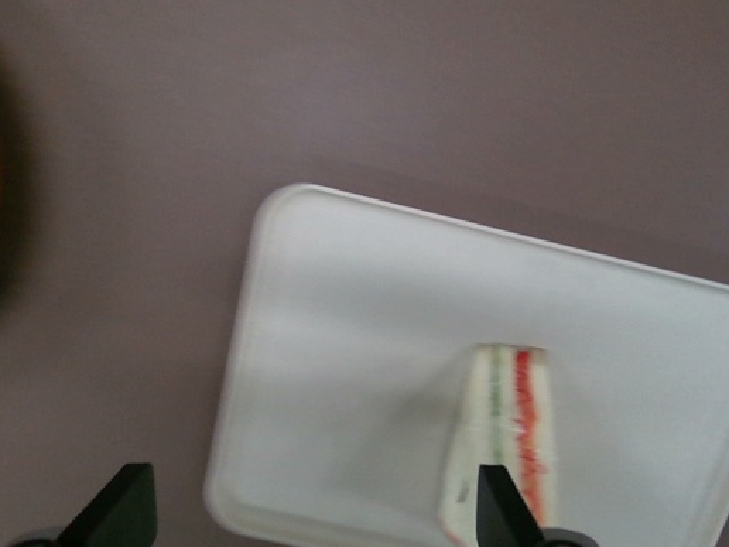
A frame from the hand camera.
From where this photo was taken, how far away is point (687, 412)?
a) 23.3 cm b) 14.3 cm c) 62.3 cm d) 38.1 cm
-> d
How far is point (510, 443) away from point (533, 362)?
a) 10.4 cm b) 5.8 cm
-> b
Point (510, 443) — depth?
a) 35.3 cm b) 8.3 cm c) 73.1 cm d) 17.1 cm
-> a
